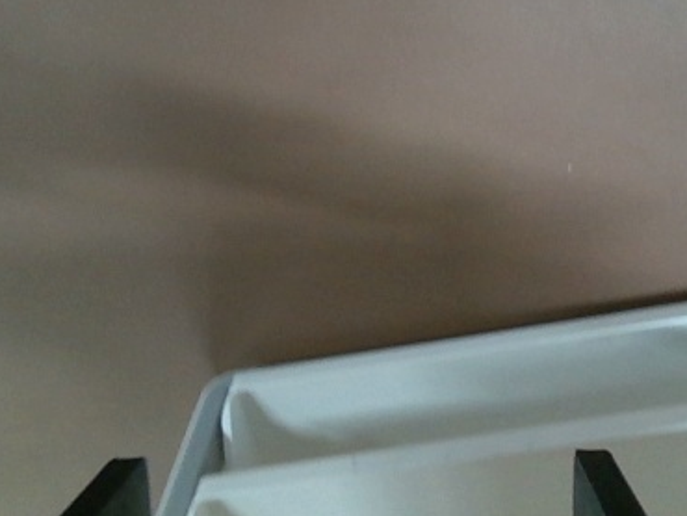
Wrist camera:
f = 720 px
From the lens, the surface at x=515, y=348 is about 34.7 centimeters away.
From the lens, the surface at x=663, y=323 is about 33.4 centimeters away.
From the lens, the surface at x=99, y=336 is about 37.9 centimeters away.
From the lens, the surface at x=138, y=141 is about 32.1 centimeters away.
